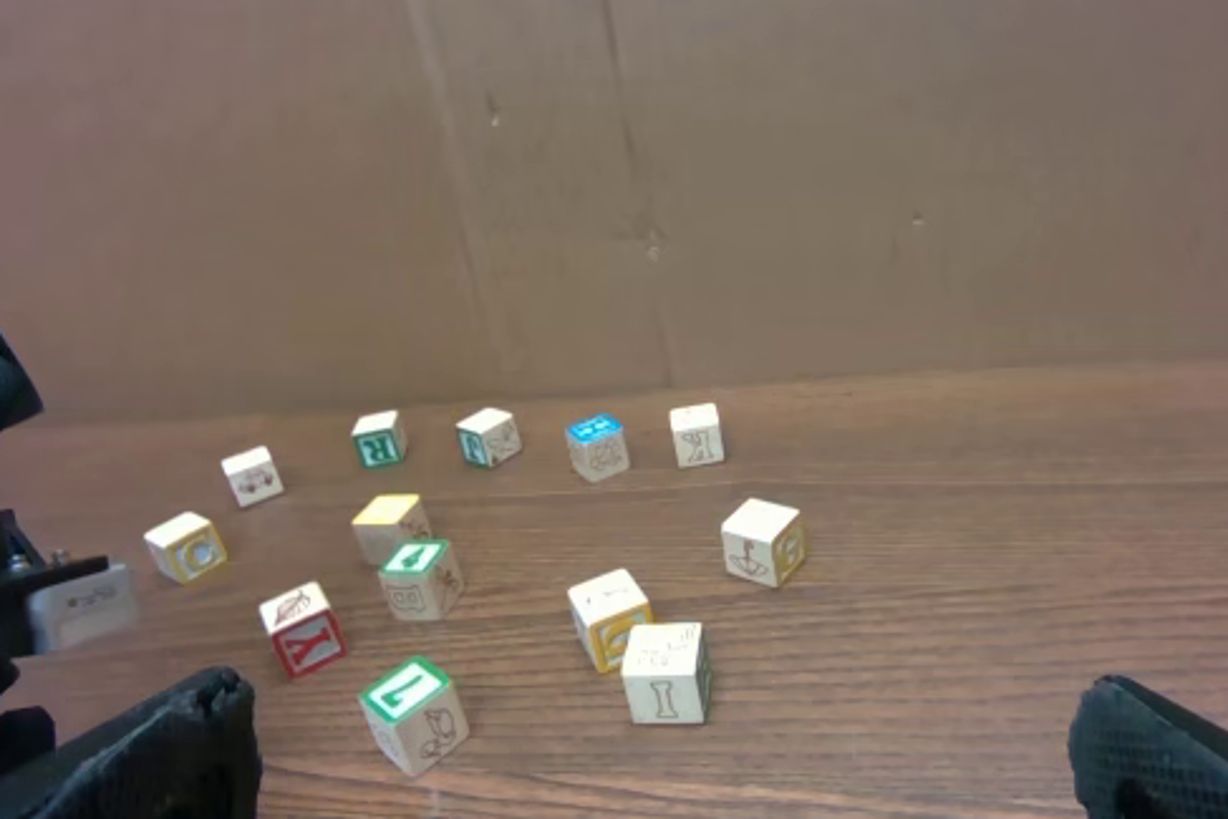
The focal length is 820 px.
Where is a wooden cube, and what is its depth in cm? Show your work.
Location: (414, 699)
Edges: (388, 676), (444, 754)
Span in the image = sqrt((444 - 388)^2 + (754 - 676)^2) = 96 px
True span: about 4.0 cm
Distance = focal length * true span / span in the image = 820 * 4.0 / 96 = 34.2 cm
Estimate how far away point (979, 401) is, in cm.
55.5
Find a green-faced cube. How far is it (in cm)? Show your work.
Location: (419, 578)
Edges: (382, 579), (462, 579)
Span in the image = 462 - 382 = 80 px
True span: about 4.1 cm
Distance = focal length * true span / span in the image = 820 * 4.1 / 80 = 42.0 cm
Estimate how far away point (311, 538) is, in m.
0.53
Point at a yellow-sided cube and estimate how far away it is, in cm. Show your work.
Location: (182, 543)
Edges: (172, 519), (200, 575)
Span in the image = sqrt((200 - 172)^2 + (575 - 519)^2) = 63 px
True span: about 3.9 cm
Distance = focal length * true span / span in the image = 820 * 3.9 / 63 = 50.8 cm
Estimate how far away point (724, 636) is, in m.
0.38
